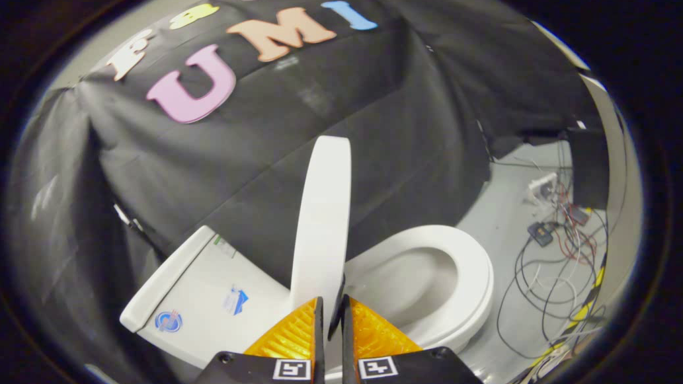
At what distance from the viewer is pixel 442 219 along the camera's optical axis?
0.92m

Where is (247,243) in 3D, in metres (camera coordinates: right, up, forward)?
(-0.318, -0.194, 0.664)

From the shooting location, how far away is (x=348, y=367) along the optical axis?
5.6 centimetres

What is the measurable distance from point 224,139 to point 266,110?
0.17 metres

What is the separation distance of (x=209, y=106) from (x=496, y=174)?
139.8 centimetres

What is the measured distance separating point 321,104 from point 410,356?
2.498 feet

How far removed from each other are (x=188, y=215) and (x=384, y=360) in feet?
2.42

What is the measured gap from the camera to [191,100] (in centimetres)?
53.3

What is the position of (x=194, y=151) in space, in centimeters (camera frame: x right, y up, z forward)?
(-46.9, 16.9, 57.3)

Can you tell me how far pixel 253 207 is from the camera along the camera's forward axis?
2.173 feet

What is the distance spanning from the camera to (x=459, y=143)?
0.89m

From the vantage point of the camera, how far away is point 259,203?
2.190ft

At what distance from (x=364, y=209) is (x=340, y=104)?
0.44m

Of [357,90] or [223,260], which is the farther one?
[357,90]

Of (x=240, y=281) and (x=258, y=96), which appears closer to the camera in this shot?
(x=240, y=281)

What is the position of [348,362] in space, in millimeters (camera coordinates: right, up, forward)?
(4, -77, 60)

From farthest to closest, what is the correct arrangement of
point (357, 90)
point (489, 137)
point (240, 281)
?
1. point (489, 137)
2. point (357, 90)
3. point (240, 281)

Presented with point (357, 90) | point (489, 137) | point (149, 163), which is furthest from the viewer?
point (489, 137)

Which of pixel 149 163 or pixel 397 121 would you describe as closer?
pixel 149 163

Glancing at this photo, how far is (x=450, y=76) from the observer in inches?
33.30

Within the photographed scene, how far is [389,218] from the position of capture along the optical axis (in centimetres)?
82.4

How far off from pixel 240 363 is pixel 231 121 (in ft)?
2.36

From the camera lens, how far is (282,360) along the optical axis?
5.6 centimetres
